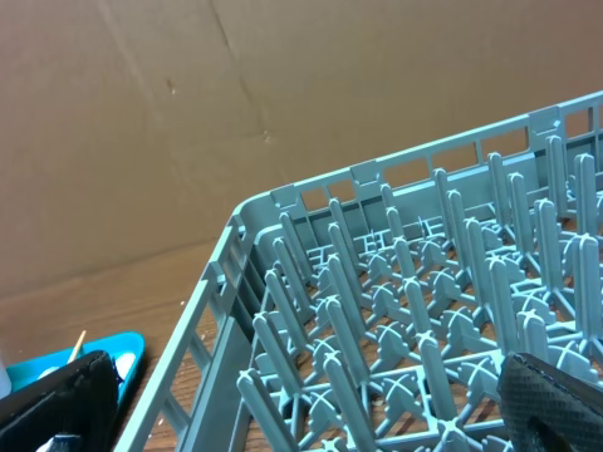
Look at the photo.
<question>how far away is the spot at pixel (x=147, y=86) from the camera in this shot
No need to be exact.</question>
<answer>58 cm</answer>
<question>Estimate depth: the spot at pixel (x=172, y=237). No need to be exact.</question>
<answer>69 cm</answer>
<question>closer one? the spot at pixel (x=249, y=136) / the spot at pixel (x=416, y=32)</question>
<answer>The spot at pixel (x=416, y=32)</answer>
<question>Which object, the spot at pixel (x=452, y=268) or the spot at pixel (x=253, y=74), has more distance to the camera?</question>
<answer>The spot at pixel (x=253, y=74)</answer>
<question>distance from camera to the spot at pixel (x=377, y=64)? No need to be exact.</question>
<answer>53 cm</answer>
